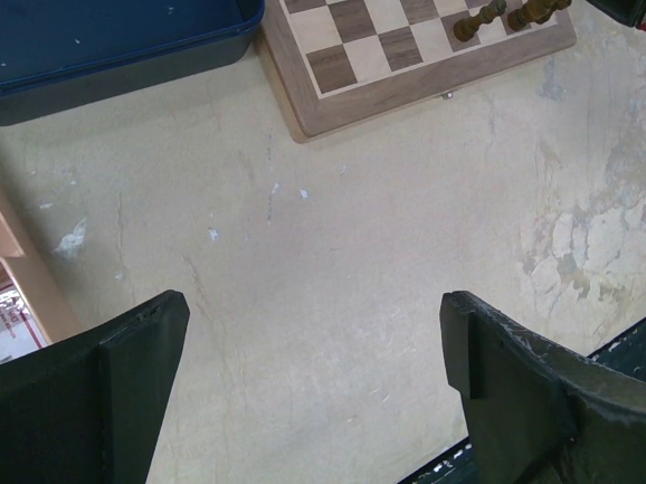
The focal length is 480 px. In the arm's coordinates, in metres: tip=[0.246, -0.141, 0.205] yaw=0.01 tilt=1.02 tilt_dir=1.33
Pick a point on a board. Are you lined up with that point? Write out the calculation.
Board: pixel (362, 53)
Going straight down, the gripper lands at: (224, 293)
Error right in the picture ≈ 0.087 m
Error up in the picture ≈ 0.176 m
Picture right, in the arm's axes = (cos(yaw), sin(yaw)) = (cos(0.01), sin(0.01)) = (1.000, 0.010)
Picture up, in the arm's axes = (-sin(yaw), cos(yaw)) = (-0.010, 1.000)
Move = error right × picture right + error up × picture up = 0.087 × (1.000, 0.010) + 0.176 × (-0.010, 1.000) = (0.085, 0.177) m
New position = tip + move = (0.246, -0.141) + (0.085, 0.177) = (0.331, 0.036) m
Length of the move = √(0.085² + 0.177²) = 0.196 m
Lined up (within 0.02 m)? 0.196 ≥ 0.02, so no
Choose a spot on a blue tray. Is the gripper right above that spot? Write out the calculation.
Blue tray: pixel (43, 28)
Going straight down, the gripper lands at: (224, 293)
Error right in the picture ≈ -0.120 m
Error up in the picture ≈ 0.162 m
Picture right, in the arm's axes = (cos(yaw), sin(yaw)) = (cos(0.01), sin(0.01)) = (1.000, 0.010)
Picture up, in the arm's axes = (-sin(yaw), cos(yaw)) = (-0.010, 1.000)
Move = error right × picture right + error up × picture up = -0.120 × (1.000, 0.010) + 0.162 × (-0.010, 1.000) = (-0.122, 0.161) m
New position = tip + move = (0.246, -0.141) + (-0.122, 0.161) = (0.124, 0.020) m
Length of the move = √((-0.122)² + 0.161²) = 0.202 m
Lined up (within 0.02 m)? 0.202 ≥ 0.02, so no
